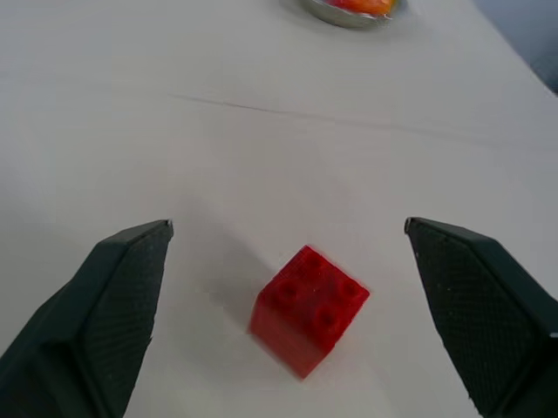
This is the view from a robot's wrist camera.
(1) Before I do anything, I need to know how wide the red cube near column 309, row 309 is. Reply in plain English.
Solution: The width of the red cube near column 309, row 309 is 3 centimetres.
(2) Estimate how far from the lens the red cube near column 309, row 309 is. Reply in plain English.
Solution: In camera coordinates, the red cube near column 309, row 309 has a depth of 12 centimetres.
